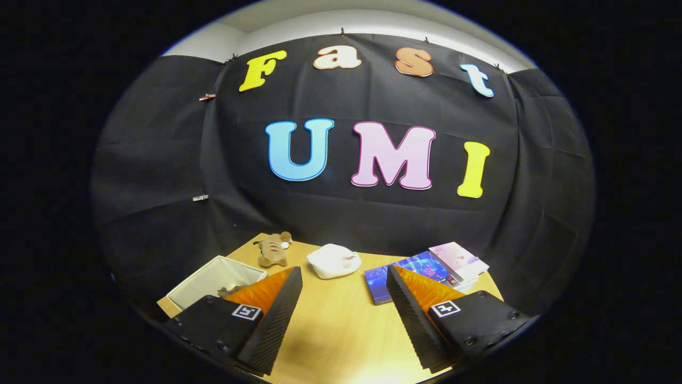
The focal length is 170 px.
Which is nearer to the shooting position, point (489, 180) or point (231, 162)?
point (489, 180)

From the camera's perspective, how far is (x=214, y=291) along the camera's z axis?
1.107 feet

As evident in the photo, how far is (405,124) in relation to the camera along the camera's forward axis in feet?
2.161

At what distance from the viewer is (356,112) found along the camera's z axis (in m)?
0.676

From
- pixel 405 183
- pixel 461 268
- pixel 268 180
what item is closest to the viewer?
pixel 461 268

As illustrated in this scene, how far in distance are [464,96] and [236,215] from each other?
4.938 ft

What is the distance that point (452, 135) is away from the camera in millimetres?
634

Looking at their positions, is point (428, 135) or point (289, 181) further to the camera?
point (289, 181)

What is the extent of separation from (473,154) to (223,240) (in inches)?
60.17

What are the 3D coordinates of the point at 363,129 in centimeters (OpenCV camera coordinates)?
(7.9, -34.1, 68.8)

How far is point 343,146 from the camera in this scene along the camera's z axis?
2.387 feet

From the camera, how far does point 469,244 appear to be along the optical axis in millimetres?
757

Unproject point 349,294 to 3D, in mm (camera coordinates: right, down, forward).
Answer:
(16, 366, 508)

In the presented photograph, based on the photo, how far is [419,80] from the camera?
58.3cm

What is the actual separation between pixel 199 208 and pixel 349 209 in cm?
91.8

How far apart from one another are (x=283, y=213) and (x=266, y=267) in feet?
1.172

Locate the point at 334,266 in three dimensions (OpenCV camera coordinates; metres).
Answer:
(-0.036, 0.262, 0.551)

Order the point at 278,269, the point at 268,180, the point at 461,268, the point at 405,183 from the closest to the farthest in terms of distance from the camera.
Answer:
1. the point at 461,268
2. the point at 278,269
3. the point at 405,183
4. the point at 268,180

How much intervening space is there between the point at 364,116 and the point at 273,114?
1.519ft

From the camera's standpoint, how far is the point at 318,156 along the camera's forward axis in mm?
756

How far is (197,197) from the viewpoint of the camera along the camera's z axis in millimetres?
794

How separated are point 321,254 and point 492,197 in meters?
0.882

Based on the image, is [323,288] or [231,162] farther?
[231,162]
